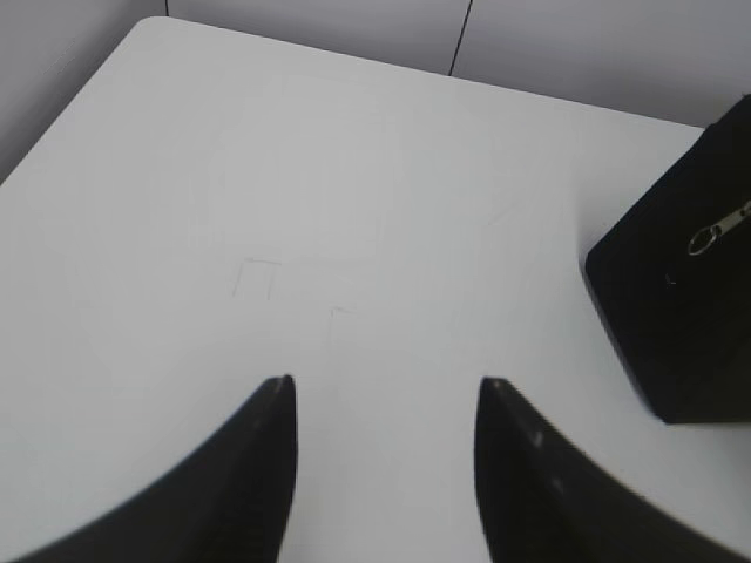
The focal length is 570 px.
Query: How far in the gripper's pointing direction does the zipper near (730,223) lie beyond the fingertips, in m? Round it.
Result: roughly 0.22 m
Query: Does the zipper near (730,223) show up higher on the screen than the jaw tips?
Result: yes
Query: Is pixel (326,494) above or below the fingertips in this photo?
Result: below
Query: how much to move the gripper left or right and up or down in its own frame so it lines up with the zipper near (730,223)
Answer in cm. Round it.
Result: right: 20 cm / down: 2 cm
